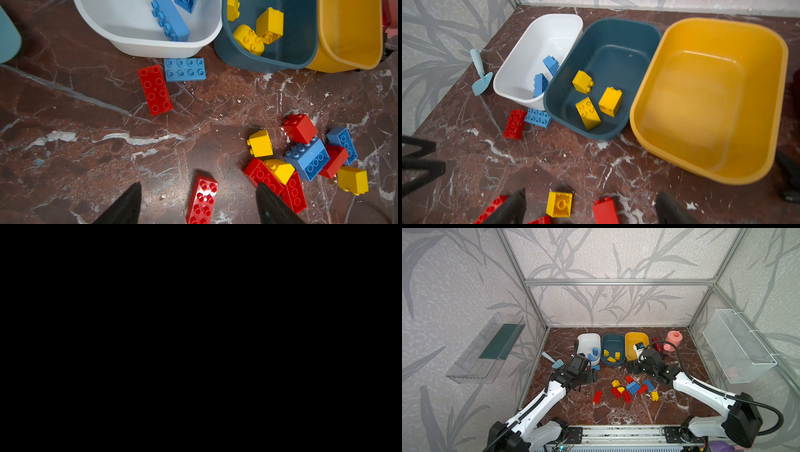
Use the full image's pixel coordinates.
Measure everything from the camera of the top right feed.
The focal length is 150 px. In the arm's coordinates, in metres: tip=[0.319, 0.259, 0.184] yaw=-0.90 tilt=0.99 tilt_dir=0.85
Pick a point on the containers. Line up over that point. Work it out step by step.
Containers: pixel (611, 56)
Going straight down, the gripper lands at: (615, 197)
Offset right in the picture ≈ 0.018 m (as if seen from straight overhead; perspective puts the point's pixel left of the landing spot)
Offset up in the picture ≈ 0.286 m
Picture right, in the arm's axes = (cos(yaw), sin(yaw)) = (cos(-0.90), sin(-0.90)) = (0.622, -0.783)
Picture up, in the arm's axes = (-sin(yaw), cos(yaw)) = (0.783, 0.622)
Move = offset right × picture right + offset up × picture up = 0.018 × (0.622, -0.783) + 0.286 × (0.783, 0.622) = (0.235, 0.164) m
Goal = tip + move = (0.319, 0.259) + (0.235, 0.164) = (0.554, 0.423) m
Distance to move = √(0.235² + 0.164²) = 0.287 m
Lined up already (within 0.02 m)? 0.287 ≥ 0.02, so no
